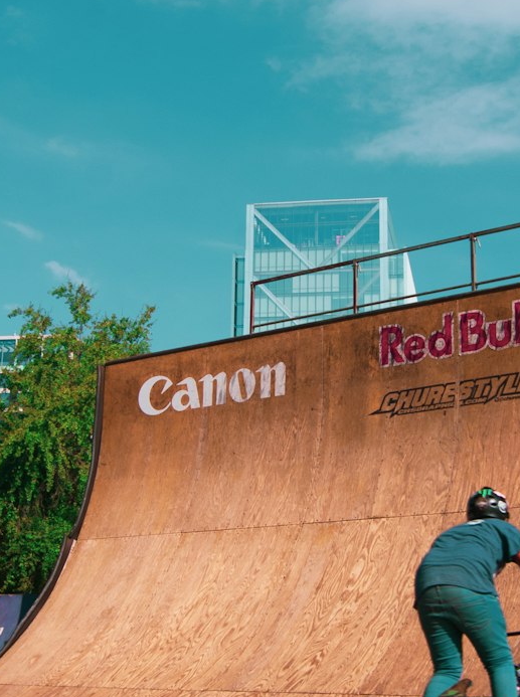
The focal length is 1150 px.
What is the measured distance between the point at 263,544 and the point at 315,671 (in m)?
2.75

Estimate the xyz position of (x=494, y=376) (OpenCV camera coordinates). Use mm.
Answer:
(2473, 297, 12158)

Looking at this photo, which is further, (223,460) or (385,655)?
(223,460)

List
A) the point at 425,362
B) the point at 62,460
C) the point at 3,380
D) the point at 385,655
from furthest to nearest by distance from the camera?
the point at 3,380
the point at 62,460
the point at 425,362
the point at 385,655

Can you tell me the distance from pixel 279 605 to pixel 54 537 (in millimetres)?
26431

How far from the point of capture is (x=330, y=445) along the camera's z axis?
1336cm

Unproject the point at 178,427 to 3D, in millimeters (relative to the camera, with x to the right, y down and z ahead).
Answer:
(-1074, 1046, 15389)

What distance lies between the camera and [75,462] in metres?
39.4

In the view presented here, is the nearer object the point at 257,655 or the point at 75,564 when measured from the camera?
the point at 257,655

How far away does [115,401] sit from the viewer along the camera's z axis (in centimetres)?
1645

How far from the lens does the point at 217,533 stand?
13541mm

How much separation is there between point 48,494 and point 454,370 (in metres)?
27.9

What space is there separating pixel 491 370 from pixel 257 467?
3235 mm

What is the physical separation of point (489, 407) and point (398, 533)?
1.63m

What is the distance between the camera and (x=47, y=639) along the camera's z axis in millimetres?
13350

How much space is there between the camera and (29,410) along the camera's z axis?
4063 centimetres

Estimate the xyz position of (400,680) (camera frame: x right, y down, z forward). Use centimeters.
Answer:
(113, 266, 947)

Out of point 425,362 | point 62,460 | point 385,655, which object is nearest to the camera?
point 385,655

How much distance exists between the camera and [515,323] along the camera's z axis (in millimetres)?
12227

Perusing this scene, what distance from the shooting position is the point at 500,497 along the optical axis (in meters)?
6.63

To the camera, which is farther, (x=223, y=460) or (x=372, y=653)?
(x=223, y=460)

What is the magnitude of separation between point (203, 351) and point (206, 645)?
4.83 meters

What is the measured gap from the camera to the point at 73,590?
46.9 ft
